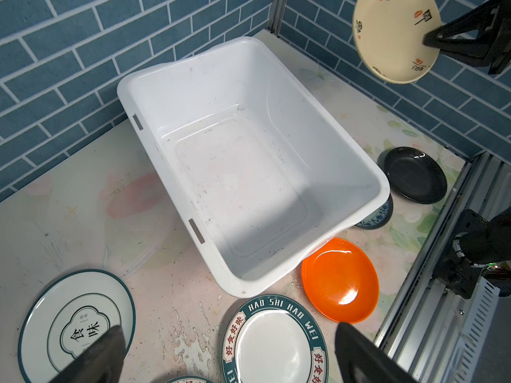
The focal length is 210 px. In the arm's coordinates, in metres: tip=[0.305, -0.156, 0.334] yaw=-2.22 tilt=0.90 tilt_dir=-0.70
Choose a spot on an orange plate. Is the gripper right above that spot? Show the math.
Orange plate: at (338, 272)
Going straight down, the gripper lands at: (214, 321)
Error right in the image: about 0.247 m
Error up in the image: about 0.080 m
Image right, in the arm's axes = (cos(yaw), sin(yaw)) = (cos(-2.22), sin(-2.22)) = (-0.605, -0.797)
Image up, in the arm's axes = (-sin(yaw), cos(yaw)) = (0.797, -0.605)
Move = error right * image right + error up * image up = 0.247 * (-0.605, -0.797) + 0.080 * (0.797, -0.605) = (-0.086, -0.245) m
Target = tip + move = (0.305, -0.156) + (-0.086, -0.245) = (0.219, -0.401) m
Length of the move = sqrt((-0.086)^2 + (-0.245)^2) = 0.260 m
Lined up (within 0.02 m)? 0.260 >= 0.02, so no
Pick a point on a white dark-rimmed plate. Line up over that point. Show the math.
White dark-rimmed plate: at (274, 346)
Going straight down, the gripper lands at: (214, 321)
Error right in the image: about 0.105 m
Error up in the image: about -0.037 m
Image right, in the arm's axes = (cos(yaw), sin(yaw)) = (cos(-2.22), sin(-2.22)) = (-0.605, -0.797)
Image up, in the arm's axes = (-sin(yaw), cos(yaw)) = (0.797, -0.605)
Move = error right * image right + error up * image up = 0.105 * (-0.605, -0.797) + (-0.037) * (0.797, -0.605) = (-0.093, -0.061) m
Target = tip + move = (0.305, -0.156) + (-0.093, -0.061) = (0.212, -0.217) m
Length of the move = sqrt((-0.093)^2 + (-0.061)^2) = 0.111 m
Lined up before the move (within 0.02 m)? 0.111 >= 0.02, so no
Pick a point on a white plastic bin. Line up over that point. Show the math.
White plastic bin: at (270, 178)
Going straight down, the gripper lands at: (214, 321)
Error right in the image: about 0.123 m
Error up in the image: about 0.276 m
Image right, in the arm's axes = (cos(yaw), sin(yaw)) = (cos(-2.22), sin(-2.22)) = (-0.605, -0.797)
Image up, in the arm's axes = (-sin(yaw), cos(yaw)) = (0.797, -0.605)
Move = error right * image right + error up * image up = 0.123 * (-0.605, -0.797) + 0.276 * (0.797, -0.605) = (0.146, -0.265) m
Target = tip + move = (0.305, -0.156) + (0.146, -0.265) = (0.451, -0.421) m
Length of the move = sqrt(0.146^2 + (-0.265)^2) = 0.303 m
Lined up before the move (within 0.02 m)? 0.303 >= 0.02, so no
